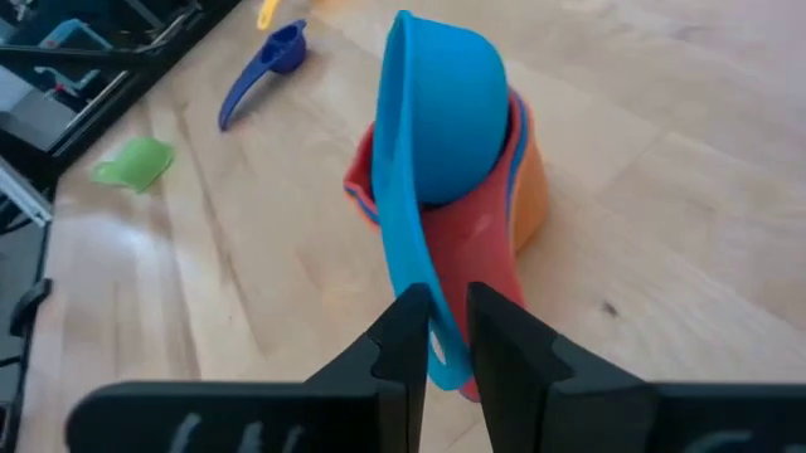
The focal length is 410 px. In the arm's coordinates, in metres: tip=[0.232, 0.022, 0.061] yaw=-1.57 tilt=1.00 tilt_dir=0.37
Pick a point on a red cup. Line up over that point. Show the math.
Red cup: at (469, 253)
Where the gripper would land: (524, 359)
Gap right in the picture ≈ 0.000 m
Gap up in the picture ≈ 0.024 m
Picture right, in the arm's axes = (cos(yaw), sin(yaw)) = (cos(-1.57), sin(-1.57)) = (0.001, -1.000)
Picture up, in the arm's axes = (-sin(yaw), cos(yaw)) = (1.000, 0.001)
Move = gap right * picture right + gap up * picture up = 0.000 * (0.001, -1.000) + 0.024 * (1.000, 0.001) = (0.024, 0.000) m
Target = tip + move = (0.232, 0.022) + (0.024, 0.000) = (0.256, 0.022) m
Length of the move = sqrt(0.024^2 + 0.000^2) = 0.024 m
Lined up already (within 0.02 m)? 0.024 >= 0.02, so no
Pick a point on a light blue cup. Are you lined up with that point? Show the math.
Light blue cup: at (441, 120)
Where the gripper would land: (524, 359)
Gap right in the picture ≈ 0.005 m (measured in the arm's xy plane; from this camera angle, the point appears left of the landing spot)
Gap up in the picture ≈ 0.056 m
Picture right, in the arm's axes = (cos(yaw), sin(yaw)) = (cos(-1.57), sin(-1.57)) = (0.001, -1.000)
Picture up, in the arm's axes = (-sin(yaw), cos(yaw)) = (1.000, 0.001)
Move = gap right * picture right + gap up * picture up = 0.005 * (0.001, -1.000) + 0.056 * (1.000, 0.001) = (0.056, -0.005) m
Target = tip + move = (0.232, 0.022) + (0.056, -0.005) = (0.288, 0.017) m
Length of the move = sqrt(0.056^2 + (-0.005)^2) = 0.056 m
Lined up (within 0.02 m)? 0.056 >= 0.02, so no
